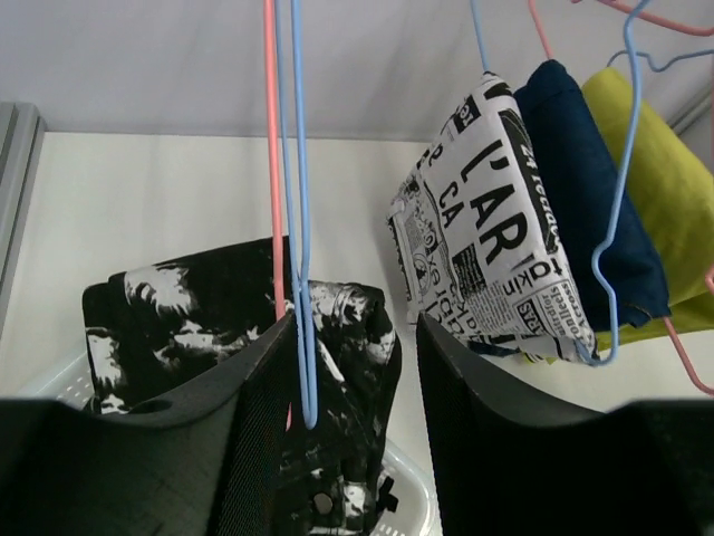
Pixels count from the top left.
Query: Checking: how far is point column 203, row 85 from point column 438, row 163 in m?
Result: 0.378
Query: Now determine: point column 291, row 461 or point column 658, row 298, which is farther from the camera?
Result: point column 291, row 461
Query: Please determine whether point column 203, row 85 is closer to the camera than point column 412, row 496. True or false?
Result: false
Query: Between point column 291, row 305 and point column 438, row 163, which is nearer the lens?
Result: point column 291, row 305
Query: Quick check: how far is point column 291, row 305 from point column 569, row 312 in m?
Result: 0.214
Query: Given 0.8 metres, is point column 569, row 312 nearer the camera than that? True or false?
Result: true
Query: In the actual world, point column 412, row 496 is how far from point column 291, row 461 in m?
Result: 0.119
